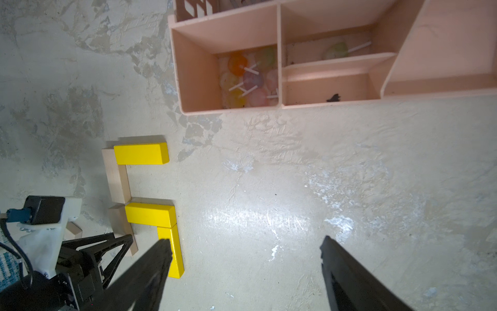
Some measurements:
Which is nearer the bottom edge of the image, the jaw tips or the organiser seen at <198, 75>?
The jaw tips

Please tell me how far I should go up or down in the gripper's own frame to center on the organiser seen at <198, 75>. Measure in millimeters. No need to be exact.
Up: 76 millimeters

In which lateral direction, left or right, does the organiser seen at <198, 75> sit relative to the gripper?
Left

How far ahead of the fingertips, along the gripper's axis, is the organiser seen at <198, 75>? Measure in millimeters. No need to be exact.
123 millimeters

